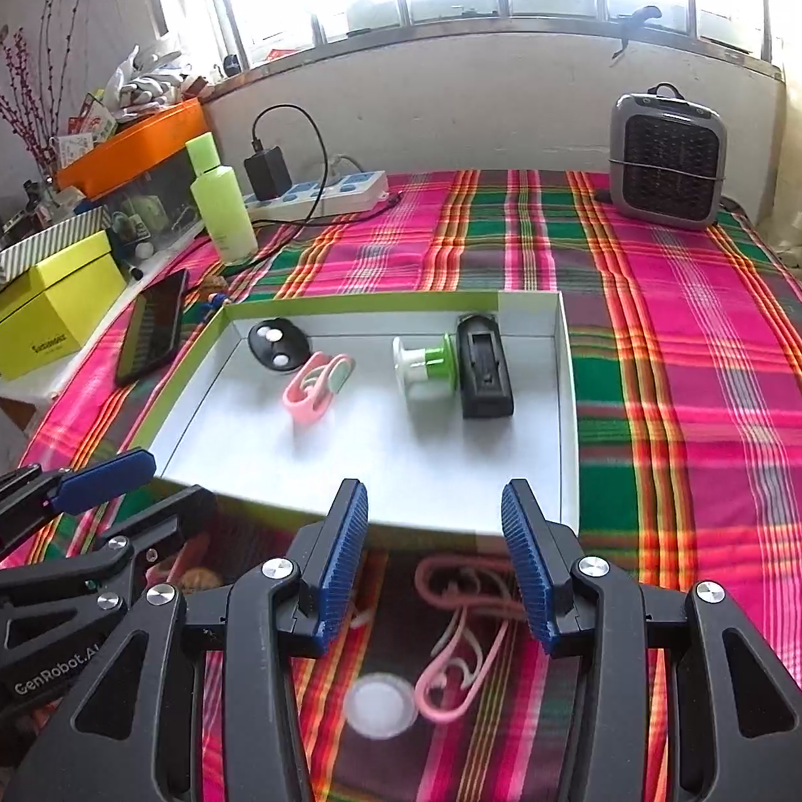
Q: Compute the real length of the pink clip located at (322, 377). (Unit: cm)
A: About 4.6 cm
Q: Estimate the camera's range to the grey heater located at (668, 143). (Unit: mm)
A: About 270 mm
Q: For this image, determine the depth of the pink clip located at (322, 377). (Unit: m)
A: About 0.228 m
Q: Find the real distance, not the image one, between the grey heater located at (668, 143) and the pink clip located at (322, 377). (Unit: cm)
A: About 35.8 cm
